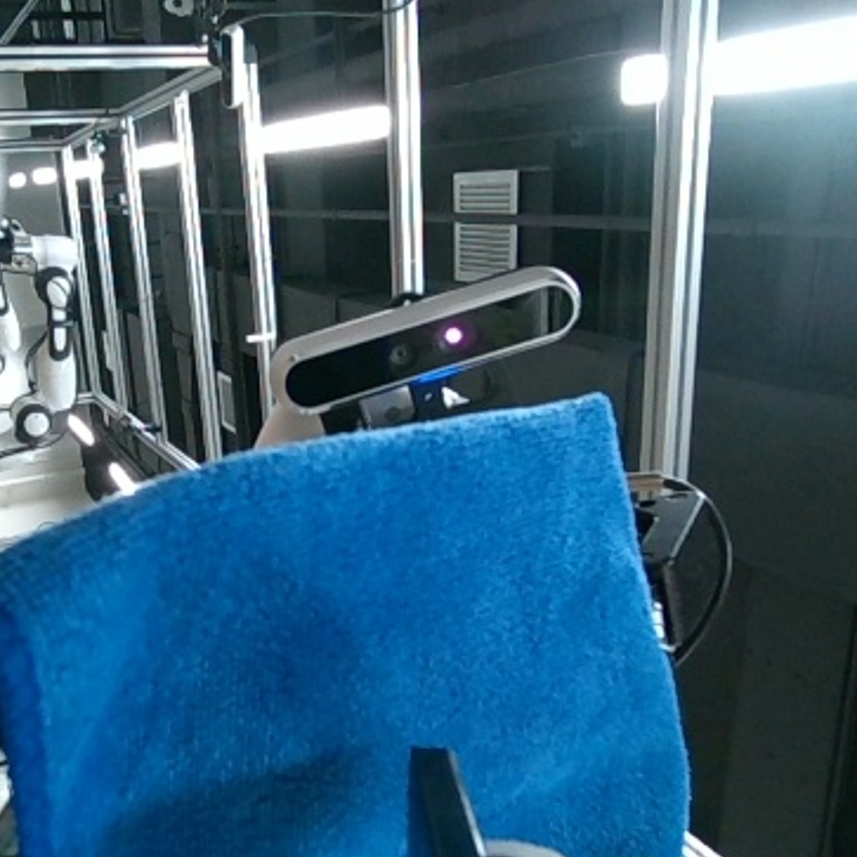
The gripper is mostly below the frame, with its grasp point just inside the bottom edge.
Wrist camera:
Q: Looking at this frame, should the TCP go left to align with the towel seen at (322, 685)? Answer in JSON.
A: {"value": false}
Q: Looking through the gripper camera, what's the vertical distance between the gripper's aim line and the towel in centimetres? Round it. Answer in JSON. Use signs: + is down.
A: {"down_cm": -3}
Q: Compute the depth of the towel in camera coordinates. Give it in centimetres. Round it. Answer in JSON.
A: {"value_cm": 15}
